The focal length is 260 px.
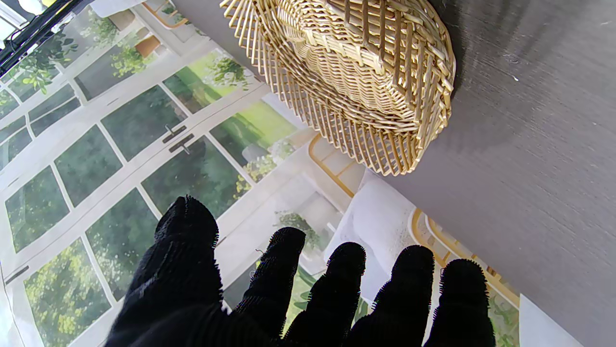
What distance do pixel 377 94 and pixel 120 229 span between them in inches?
24.46

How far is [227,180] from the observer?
630 millimetres

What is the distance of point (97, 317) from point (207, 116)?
51.7 cm

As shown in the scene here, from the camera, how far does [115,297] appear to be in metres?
0.54

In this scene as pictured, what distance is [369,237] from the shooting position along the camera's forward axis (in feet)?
1.76

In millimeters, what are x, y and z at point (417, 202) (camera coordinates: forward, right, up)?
(505, 224, -34)

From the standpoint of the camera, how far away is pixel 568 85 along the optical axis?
0.16 meters

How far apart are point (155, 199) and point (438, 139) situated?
1.999 ft

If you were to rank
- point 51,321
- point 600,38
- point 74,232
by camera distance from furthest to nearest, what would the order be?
point 74,232 > point 51,321 > point 600,38

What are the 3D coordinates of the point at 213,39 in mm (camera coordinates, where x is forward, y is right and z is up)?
(828, -275, 458)

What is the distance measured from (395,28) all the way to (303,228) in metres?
0.44

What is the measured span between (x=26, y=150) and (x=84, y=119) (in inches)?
7.00

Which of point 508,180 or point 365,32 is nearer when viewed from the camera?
point 365,32

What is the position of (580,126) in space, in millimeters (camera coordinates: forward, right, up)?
(175, 190, 40)

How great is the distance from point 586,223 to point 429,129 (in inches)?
6.68

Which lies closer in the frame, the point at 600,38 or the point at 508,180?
the point at 600,38

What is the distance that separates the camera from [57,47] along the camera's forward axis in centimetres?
87.8

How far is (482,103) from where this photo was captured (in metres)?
0.23

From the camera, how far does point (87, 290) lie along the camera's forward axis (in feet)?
1.81

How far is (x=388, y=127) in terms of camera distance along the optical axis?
321 millimetres

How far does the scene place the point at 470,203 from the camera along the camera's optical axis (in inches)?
14.16

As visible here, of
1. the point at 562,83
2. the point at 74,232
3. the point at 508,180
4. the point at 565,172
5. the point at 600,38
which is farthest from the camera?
the point at 74,232

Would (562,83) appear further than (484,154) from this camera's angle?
No
